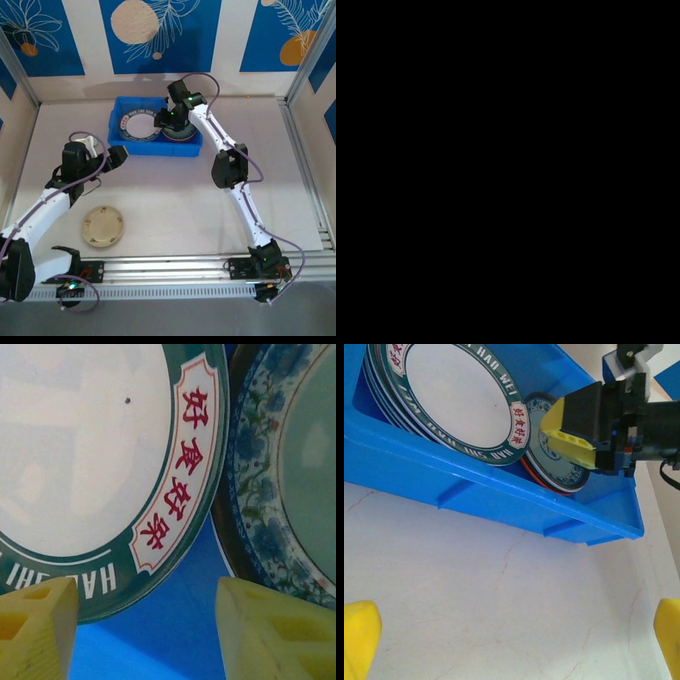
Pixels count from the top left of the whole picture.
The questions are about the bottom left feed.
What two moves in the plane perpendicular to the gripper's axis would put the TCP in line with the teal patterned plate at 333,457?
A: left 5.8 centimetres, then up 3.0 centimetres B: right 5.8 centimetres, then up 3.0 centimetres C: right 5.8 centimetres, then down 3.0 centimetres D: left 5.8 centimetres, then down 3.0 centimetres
B: right 5.8 centimetres, then up 3.0 centimetres

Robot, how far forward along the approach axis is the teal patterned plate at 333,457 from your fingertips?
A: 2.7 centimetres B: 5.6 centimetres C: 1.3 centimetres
A: 2.7 centimetres

